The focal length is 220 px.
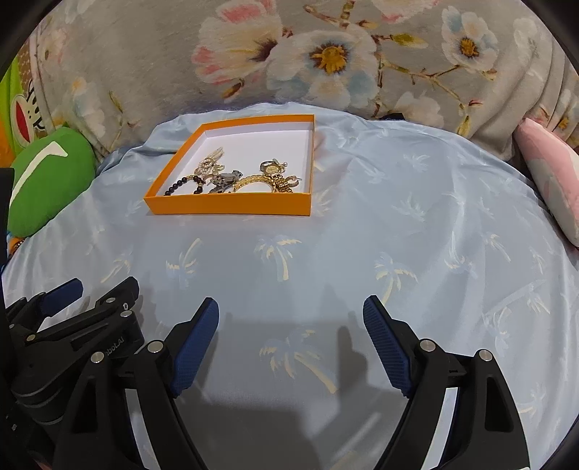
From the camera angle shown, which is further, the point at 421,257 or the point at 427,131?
the point at 427,131

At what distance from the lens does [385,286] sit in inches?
6.37

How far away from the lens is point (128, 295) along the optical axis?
0.119 metres

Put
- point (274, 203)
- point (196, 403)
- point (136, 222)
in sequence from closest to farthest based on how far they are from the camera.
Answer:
point (196, 403) → point (274, 203) → point (136, 222)

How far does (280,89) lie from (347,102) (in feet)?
0.456

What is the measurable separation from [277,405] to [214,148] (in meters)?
0.365

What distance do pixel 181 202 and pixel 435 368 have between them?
26.3 centimetres

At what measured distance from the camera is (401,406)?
0.095 metres

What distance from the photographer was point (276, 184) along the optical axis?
256mm

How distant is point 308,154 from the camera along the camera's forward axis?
0.300 metres

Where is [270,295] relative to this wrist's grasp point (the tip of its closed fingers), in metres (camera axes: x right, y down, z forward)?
(-0.016, 0.002, 0.035)

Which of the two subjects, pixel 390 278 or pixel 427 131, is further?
pixel 427 131

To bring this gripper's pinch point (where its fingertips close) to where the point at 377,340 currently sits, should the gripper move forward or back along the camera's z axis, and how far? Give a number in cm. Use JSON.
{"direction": "back", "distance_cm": 3.8}

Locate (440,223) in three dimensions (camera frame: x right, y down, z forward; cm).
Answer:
(16.0, -2.1, 20.1)

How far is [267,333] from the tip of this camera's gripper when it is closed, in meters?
0.032

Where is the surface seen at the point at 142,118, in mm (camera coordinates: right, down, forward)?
(-338, -284, 368)

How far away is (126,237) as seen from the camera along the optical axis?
0.731 ft

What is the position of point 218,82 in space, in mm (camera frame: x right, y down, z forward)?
(-142, -315, 339)

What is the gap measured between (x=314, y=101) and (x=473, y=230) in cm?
36.2

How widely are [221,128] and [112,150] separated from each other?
0.351m

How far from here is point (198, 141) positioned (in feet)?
1.128

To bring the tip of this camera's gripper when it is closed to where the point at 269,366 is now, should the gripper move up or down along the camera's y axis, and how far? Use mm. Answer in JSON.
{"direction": "down", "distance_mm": 40}

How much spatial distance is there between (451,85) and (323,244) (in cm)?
46.2

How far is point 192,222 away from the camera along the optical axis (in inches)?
9.27

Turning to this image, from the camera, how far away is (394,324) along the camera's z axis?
8.3 centimetres

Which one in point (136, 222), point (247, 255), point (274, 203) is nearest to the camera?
point (247, 255)

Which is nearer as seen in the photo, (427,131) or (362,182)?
(362,182)
